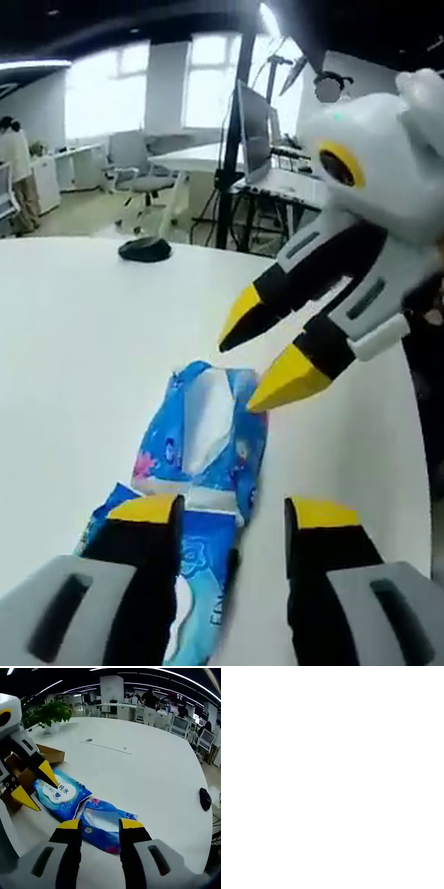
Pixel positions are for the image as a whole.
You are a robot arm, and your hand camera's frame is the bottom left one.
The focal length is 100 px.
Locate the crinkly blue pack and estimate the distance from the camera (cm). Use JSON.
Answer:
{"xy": [106, 822], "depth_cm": 16.6}

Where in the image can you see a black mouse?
(205, 799)

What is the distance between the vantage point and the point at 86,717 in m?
0.97

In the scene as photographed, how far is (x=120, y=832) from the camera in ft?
0.28

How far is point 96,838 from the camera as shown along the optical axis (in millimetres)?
158

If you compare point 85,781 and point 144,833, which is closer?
point 144,833

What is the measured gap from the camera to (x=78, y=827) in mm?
83

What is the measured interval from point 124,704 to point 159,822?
3437 millimetres

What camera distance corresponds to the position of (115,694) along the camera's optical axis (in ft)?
12.33

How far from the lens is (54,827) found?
0.654 feet

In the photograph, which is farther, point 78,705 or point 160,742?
point 78,705

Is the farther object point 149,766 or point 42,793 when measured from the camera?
point 149,766

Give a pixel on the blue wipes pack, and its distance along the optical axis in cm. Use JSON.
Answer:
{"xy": [61, 793], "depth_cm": 22.8}

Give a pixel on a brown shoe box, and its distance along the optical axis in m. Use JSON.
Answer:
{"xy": [21, 776], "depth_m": 0.203}

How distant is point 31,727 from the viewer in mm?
1135

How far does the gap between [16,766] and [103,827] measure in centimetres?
56.0

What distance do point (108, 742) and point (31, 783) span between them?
1.362ft

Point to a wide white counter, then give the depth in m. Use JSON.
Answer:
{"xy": [145, 774], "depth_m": 0.338}

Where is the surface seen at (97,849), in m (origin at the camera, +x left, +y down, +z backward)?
(0.025, 0.161, -0.176)

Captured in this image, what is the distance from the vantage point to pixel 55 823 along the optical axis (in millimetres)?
207

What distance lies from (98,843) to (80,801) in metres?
0.11

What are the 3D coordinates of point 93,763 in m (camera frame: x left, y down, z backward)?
(0.065, -0.059, -0.372)
